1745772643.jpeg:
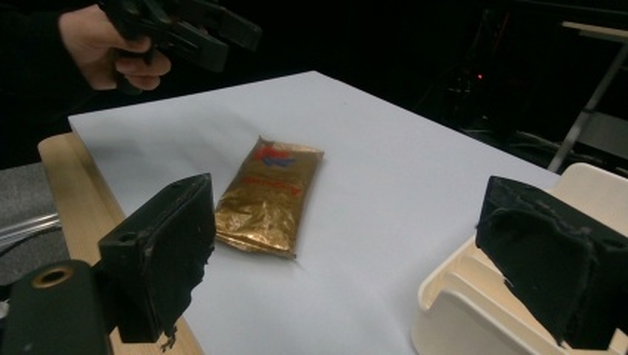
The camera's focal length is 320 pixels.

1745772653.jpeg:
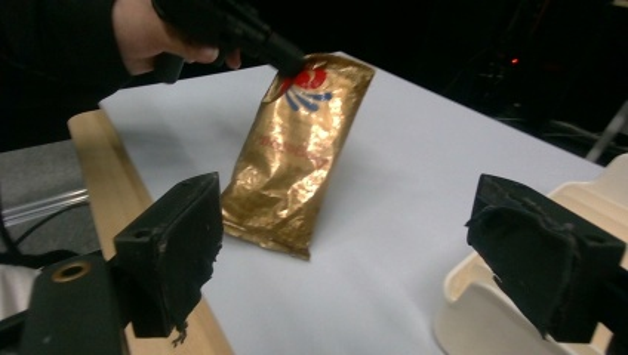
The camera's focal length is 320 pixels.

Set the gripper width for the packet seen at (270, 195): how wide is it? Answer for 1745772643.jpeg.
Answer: approx. 83 mm
